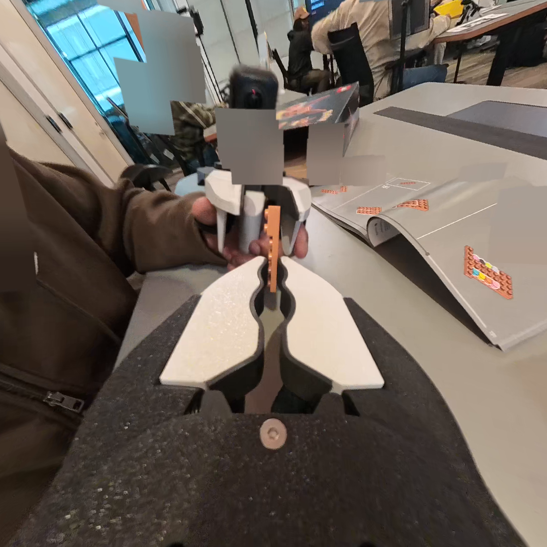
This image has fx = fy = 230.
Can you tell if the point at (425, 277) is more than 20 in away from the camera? No
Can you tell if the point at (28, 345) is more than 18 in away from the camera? No
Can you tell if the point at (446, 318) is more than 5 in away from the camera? Yes
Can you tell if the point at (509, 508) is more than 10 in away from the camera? No
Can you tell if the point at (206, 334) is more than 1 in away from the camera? Yes
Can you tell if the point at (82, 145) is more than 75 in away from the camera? Yes
